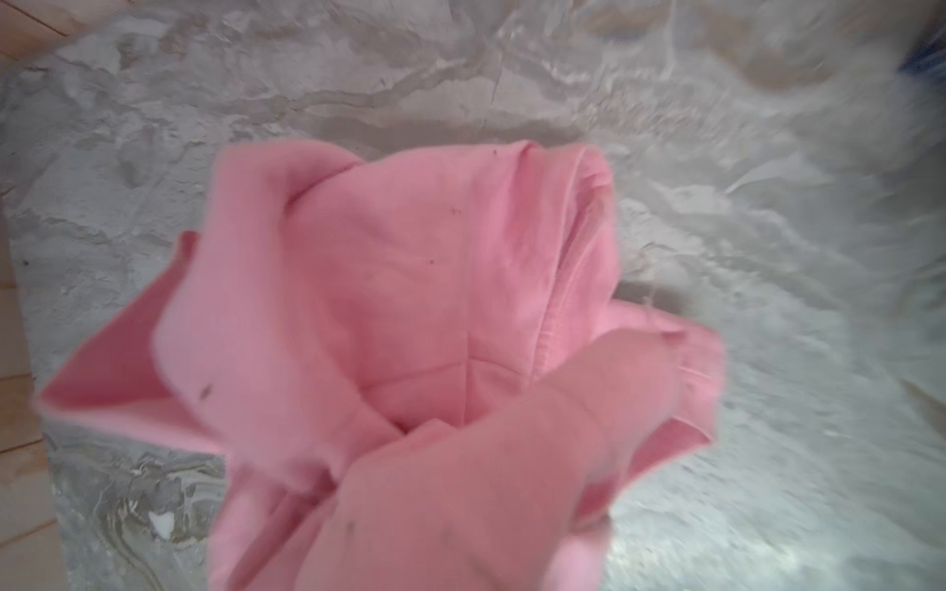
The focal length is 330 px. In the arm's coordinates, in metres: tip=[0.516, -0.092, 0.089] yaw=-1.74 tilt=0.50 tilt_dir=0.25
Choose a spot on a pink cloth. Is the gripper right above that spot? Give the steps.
Pink cloth: at (478, 475)
Where the gripper would land: (493, 409)
Gap right in the picture ≈ 0.010 m, ignoring height (the point only appears left of the landing spot because of the viewpoint)
Gap up in the picture ≈ 0.019 m, ignoring height (the point only appears below the landing spot because of the viewpoint)
Picture right, in the arm's axes = (cos(yaw), sin(yaw)) = (cos(-1.74), sin(-1.74)) = (-0.168, -0.986)
Picture up, in the arm's axes = (-sin(yaw), cos(yaw)) = (0.986, -0.168)
Move = gap right × picture right + gap up × picture up = 0.010 × (-0.168, -0.986) + 0.019 × (0.986, -0.168) = (0.017, -0.013) m
Goal = tip + move = (0.516, -0.092) + (0.017, -0.013) = (0.533, -0.105) m
Length of the move = √(0.017² + (-0.013)²) = 0.021 m
Lined up (within 0.02 m)? 0.021 ≥ 0.02, so no
